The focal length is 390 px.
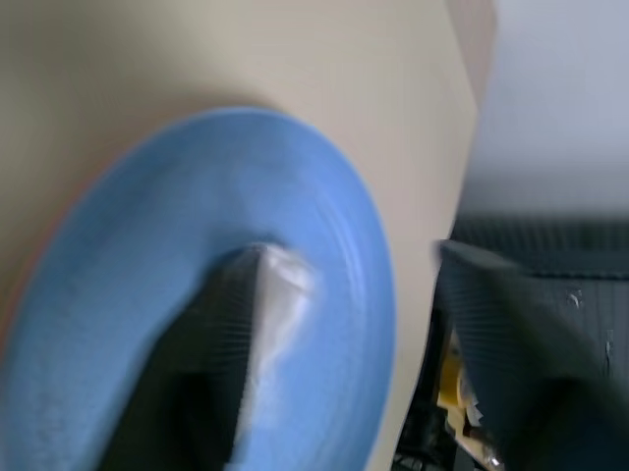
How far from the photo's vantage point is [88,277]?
11.2cm

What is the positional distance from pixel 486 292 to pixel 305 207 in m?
0.129

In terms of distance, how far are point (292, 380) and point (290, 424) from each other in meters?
0.022

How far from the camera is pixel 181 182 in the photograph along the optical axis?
139 millimetres

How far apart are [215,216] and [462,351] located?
4.10 inches

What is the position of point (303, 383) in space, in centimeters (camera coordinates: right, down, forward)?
(-0.3, 7.6, 19.7)

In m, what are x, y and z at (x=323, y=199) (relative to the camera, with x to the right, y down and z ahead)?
(0.008, -0.019, 0.207)

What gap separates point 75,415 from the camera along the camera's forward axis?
0.109m

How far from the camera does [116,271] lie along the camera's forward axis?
120 mm

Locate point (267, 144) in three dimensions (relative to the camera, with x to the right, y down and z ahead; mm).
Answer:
(-19, -40, 174)

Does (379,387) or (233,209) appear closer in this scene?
(233,209)

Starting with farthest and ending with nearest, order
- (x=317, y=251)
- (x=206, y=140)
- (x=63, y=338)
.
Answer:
(x=317, y=251)
(x=206, y=140)
(x=63, y=338)

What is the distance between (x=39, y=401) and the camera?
0.102 metres

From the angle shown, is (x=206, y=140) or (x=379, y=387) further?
(x=379, y=387)

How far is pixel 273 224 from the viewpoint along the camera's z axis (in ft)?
0.594

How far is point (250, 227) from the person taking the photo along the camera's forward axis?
16.9 centimetres

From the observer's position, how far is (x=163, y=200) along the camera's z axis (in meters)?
0.134

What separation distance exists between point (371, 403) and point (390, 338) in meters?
0.043

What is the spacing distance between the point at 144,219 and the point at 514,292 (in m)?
0.109

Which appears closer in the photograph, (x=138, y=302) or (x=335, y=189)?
(x=138, y=302)

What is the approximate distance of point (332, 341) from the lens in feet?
0.708

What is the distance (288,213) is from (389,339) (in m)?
0.121

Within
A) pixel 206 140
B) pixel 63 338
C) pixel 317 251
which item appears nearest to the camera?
pixel 63 338
